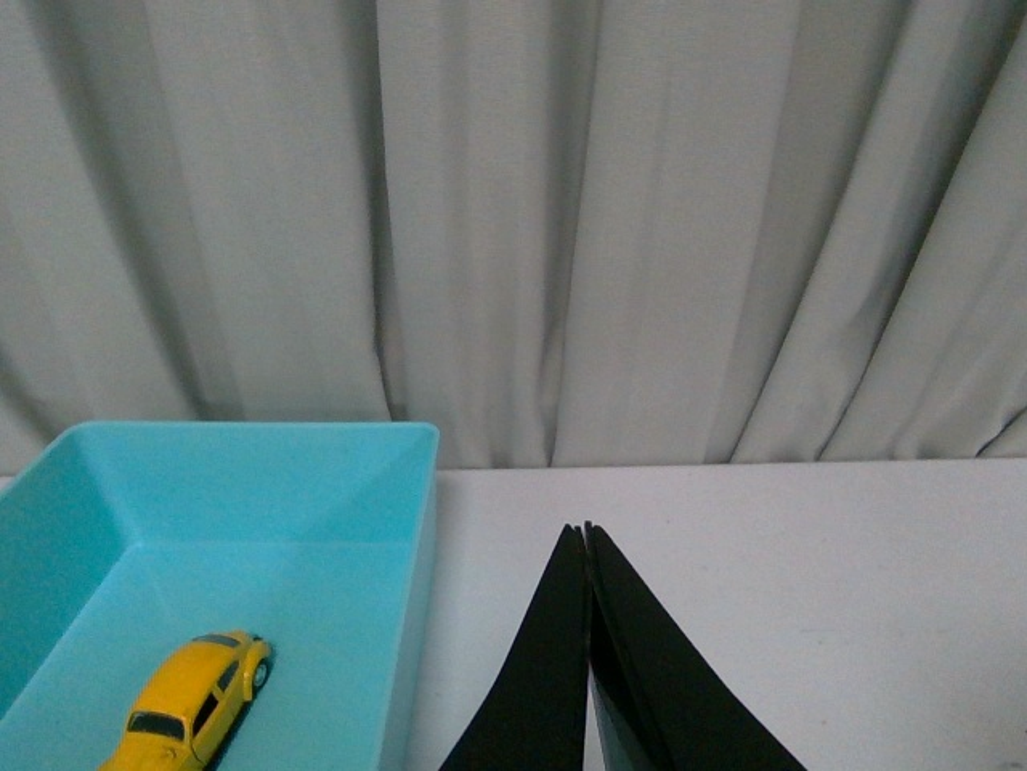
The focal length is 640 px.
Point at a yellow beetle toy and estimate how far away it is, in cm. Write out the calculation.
Location: (190, 702)
Edge pixels: (148, 682), (229, 735)
Apparent size = √((229 - 148)² + (735 - 682)²) = 97 px
Real size ≈ 4.8 cm
Distance = focal length × real size / apparent size = 640 × 4.8 / 97 = 31.7 cm
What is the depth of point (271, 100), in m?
0.34
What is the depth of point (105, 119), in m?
0.37
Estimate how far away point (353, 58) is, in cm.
34.5
